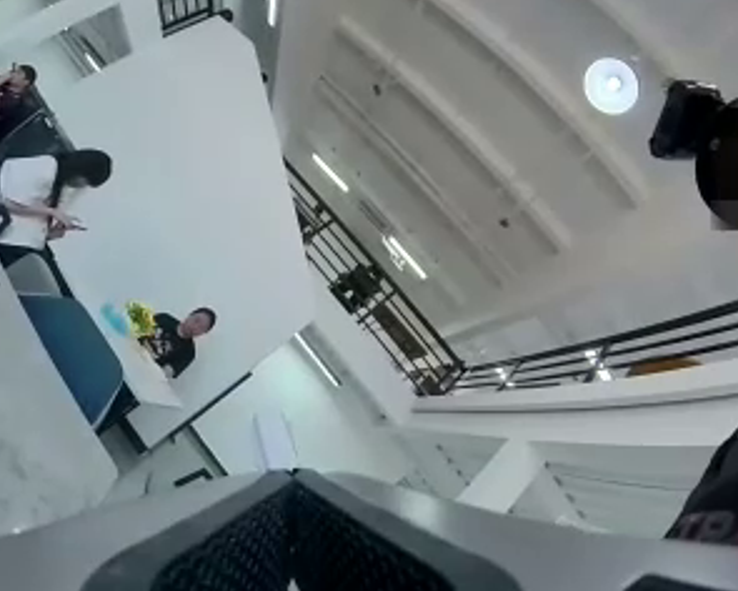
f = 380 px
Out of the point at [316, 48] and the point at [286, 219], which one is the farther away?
The point at [316, 48], it's more distant.
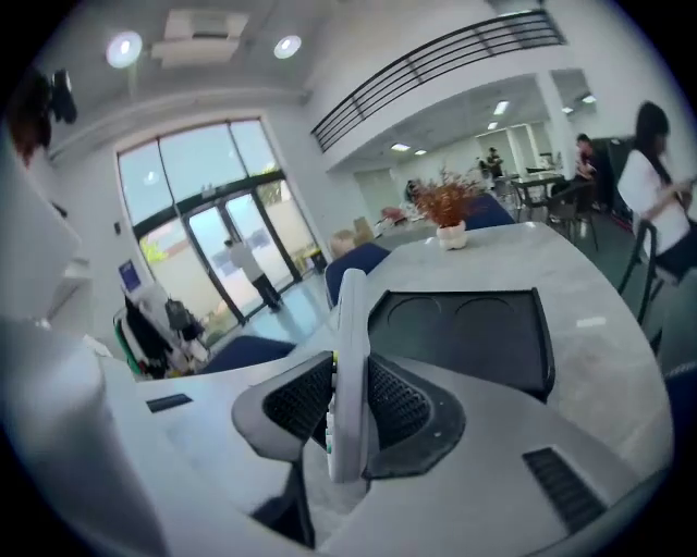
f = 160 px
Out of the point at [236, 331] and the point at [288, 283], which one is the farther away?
The point at [288, 283], it's more distant.
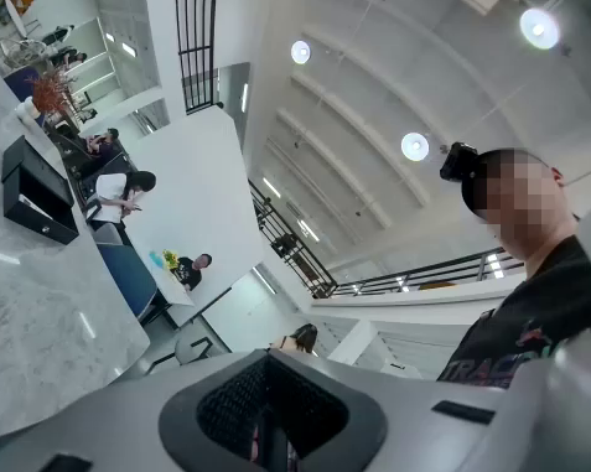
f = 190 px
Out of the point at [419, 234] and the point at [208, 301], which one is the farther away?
The point at [419, 234], it's more distant.
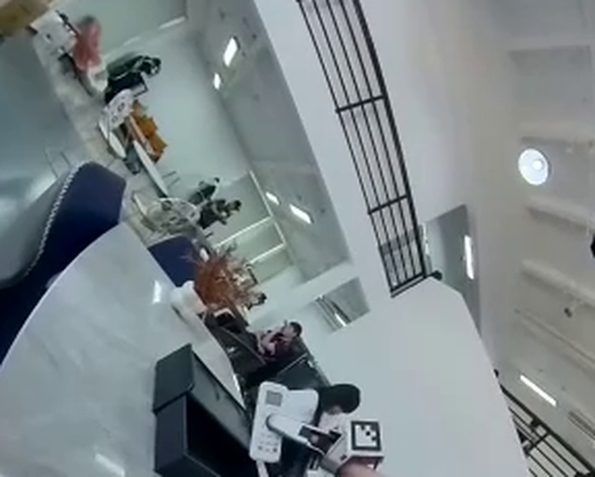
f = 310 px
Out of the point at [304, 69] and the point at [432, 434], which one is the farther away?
The point at [304, 69], it's more distant.
